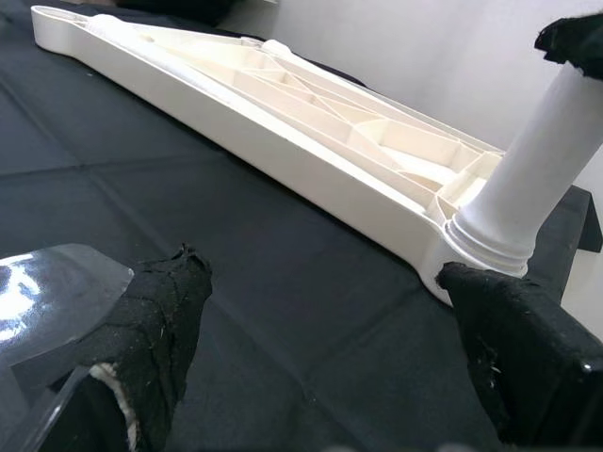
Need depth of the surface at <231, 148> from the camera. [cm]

The surface at <231, 148> lies at roughly 29.0 cm from the camera.

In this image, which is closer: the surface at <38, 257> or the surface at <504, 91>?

Of the surface at <38, 257> and the surface at <504, 91>, the shallower in depth is the surface at <38, 257>.

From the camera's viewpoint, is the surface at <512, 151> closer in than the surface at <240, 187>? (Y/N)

Y

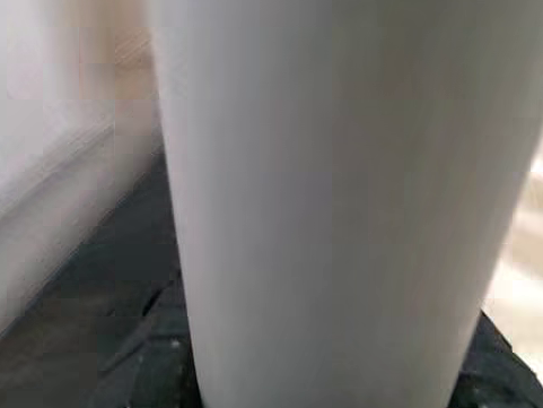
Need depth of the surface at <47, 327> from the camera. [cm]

The surface at <47, 327> lies at roughly 25.8 cm from the camera.

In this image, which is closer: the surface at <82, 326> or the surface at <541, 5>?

Of the surface at <82, 326> and the surface at <541, 5>, the shallower in depth is the surface at <541, 5>.

